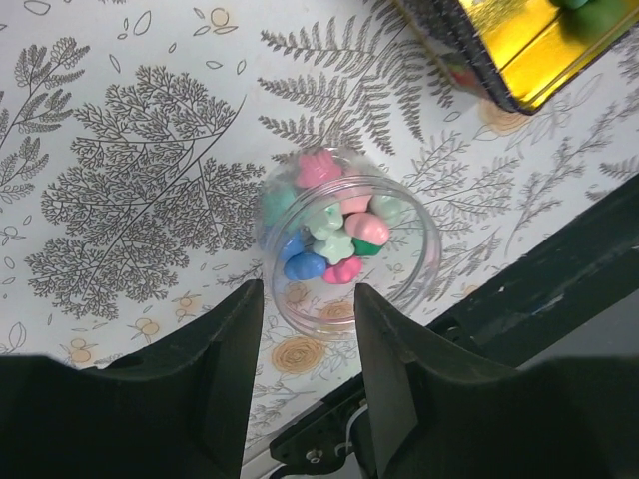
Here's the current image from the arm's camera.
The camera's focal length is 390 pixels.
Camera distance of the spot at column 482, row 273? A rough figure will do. 28 centimeters.
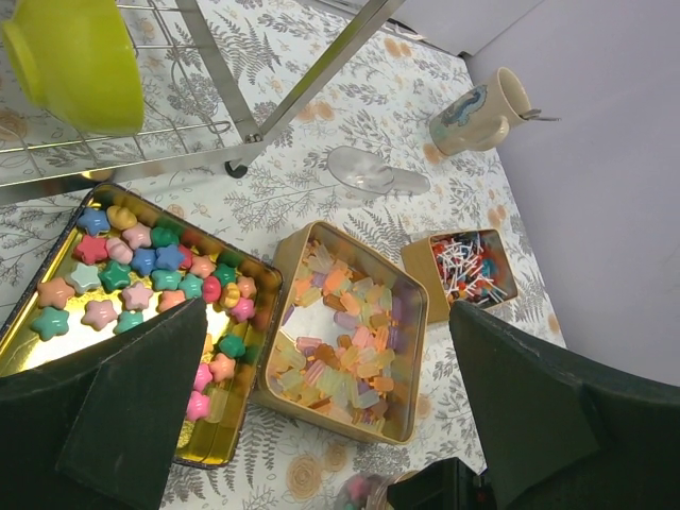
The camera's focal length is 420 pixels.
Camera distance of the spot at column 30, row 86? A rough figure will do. 26 centimeters.
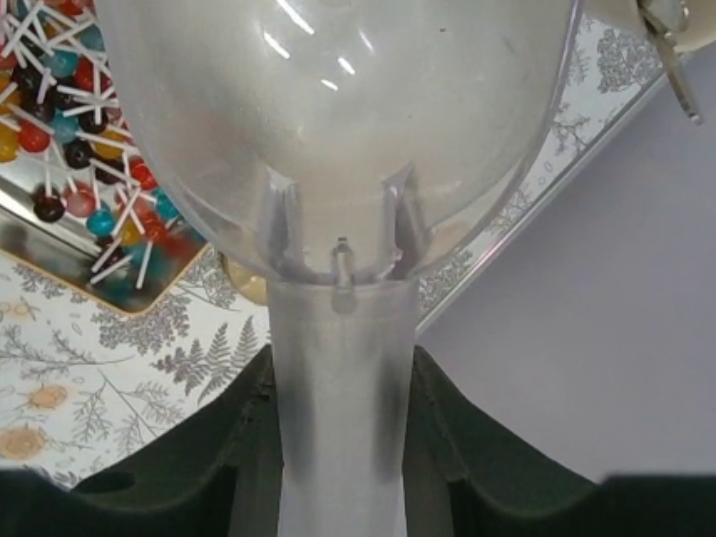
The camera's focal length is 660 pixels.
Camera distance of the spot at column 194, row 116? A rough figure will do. 9 centimeters.
